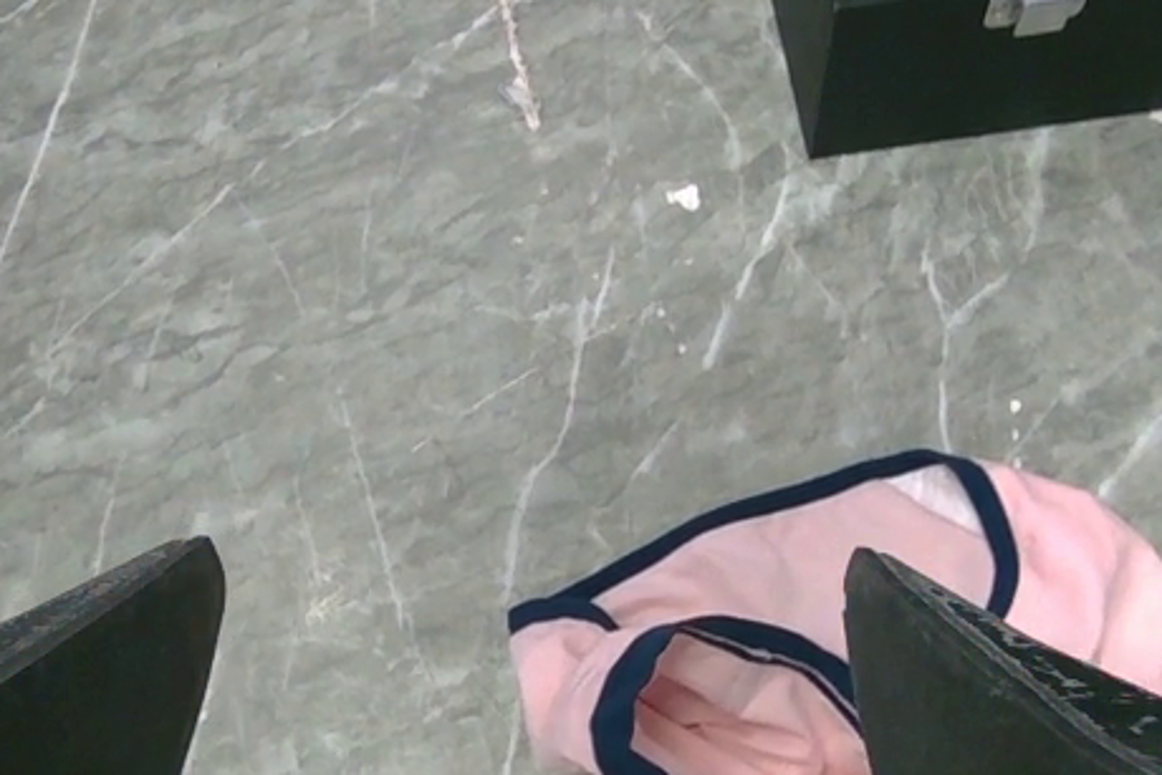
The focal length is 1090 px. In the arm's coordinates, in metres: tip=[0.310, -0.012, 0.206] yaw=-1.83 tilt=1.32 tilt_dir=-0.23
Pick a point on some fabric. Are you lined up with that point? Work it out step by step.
Fabric: at (683, 662)
Where the gripper would land if lowered straight down: (602, 732)
Error right in the image: about 0.021 m
Error up in the image: about 0.024 m
Image right, in the arm's axes = (cos(yaw), sin(yaw)) = (cos(-1.83), sin(-1.83)) = (-0.256, -0.967)
Image up, in the arm's axes = (-sin(yaw), cos(yaw)) = (0.967, -0.256)
Move = error right * image right + error up * image up = 0.021 * (-0.256, -0.967) + 0.024 * (0.967, -0.256) = (0.018, -0.026) m
Target = tip + move = (0.310, -0.012) + (0.018, -0.026) = (0.328, -0.038) m
Distance to move = sqrt(0.018^2 + (-0.026)^2) = 0.032 m
Lined up (within 0.02 m)? 0.032 >= 0.02, so no
